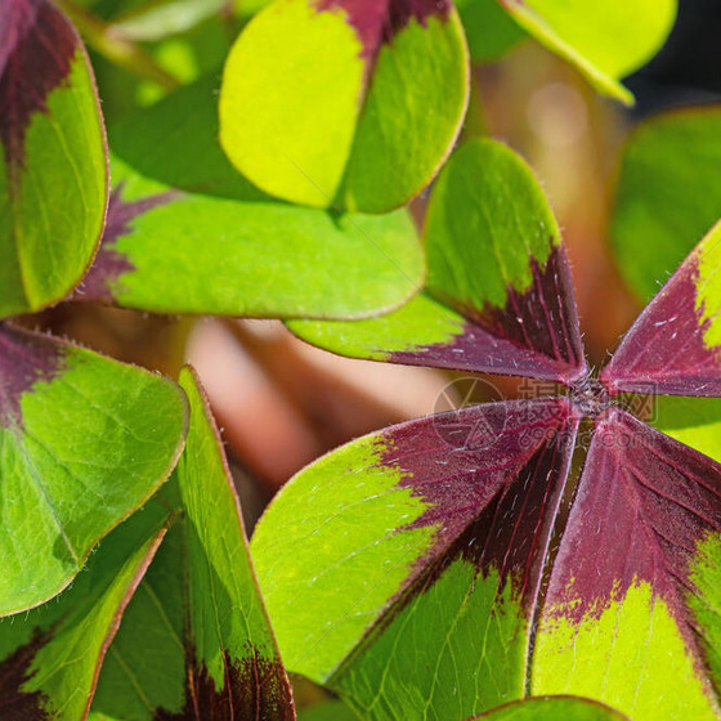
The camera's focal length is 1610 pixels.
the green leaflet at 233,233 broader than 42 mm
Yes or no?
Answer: No.
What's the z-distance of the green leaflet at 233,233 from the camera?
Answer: Close to 10.3 cm.
